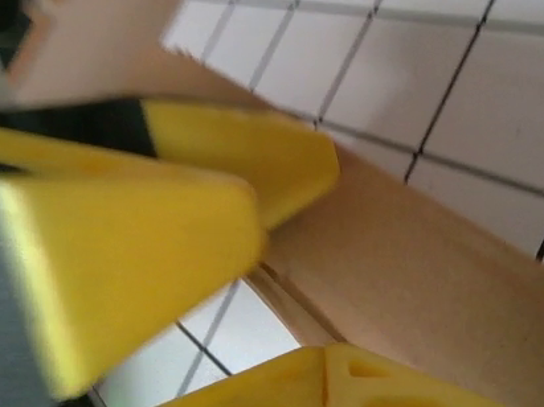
Is point [362, 193] at less than 83mm from the camera? Answer in JSON. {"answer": false}
Estimate the true distance between point [404, 342] and point [164, 223]. In mm, please. Answer in JSON. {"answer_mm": 79}
How far is point [39, 70] beyond point [196, 213] as seen from the camera, in mm? Answer in JSON. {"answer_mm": 537}
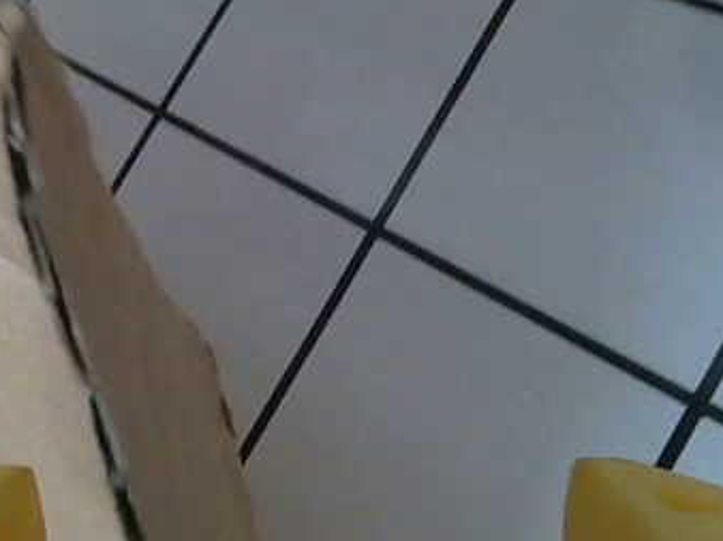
Is point [537, 73] at less than 490mm from the camera? Answer in JSON. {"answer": true}
Estimate the true distance between point [272, 31] and point [636, 54]. In mm, please. Answer in JSON. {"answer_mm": 122}
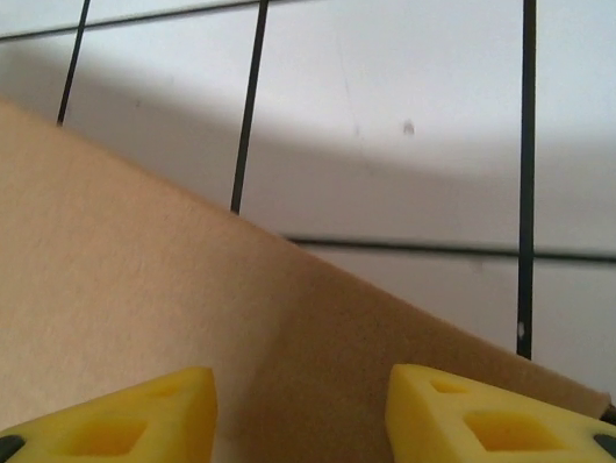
Is point [553, 66] at less than 77mm from the camera? Answer in JSON. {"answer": false}
Estimate the true distance between point [301, 140] and point [456, 237]. In mm, please. Answer in JSON. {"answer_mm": 65}
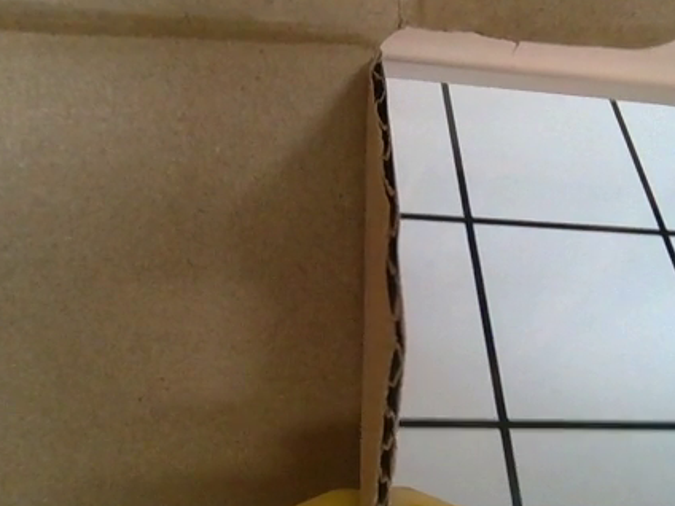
Is point [669, 239] at less than 600mm from the camera? Answer in JSON. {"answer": true}
Estimate the true distance between point [403, 66] and point [589, 366]. In mm, please. Answer in JSON. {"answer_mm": 194}
